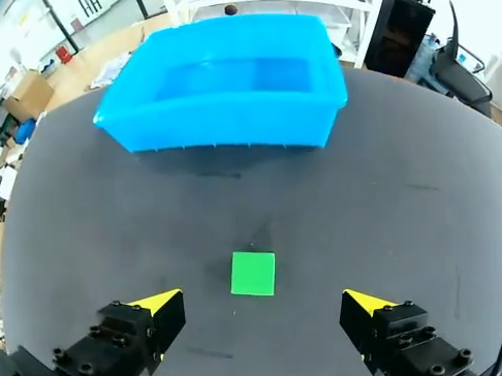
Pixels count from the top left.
The width across the green cube works out to 30 millimeters.
In this photo, of the green cube and the blue box, the more distant one is the blue box.
The green cube seen at (254, 272) lies at a distance from the blue box seen at (223, 80) of about 226 millimeters.
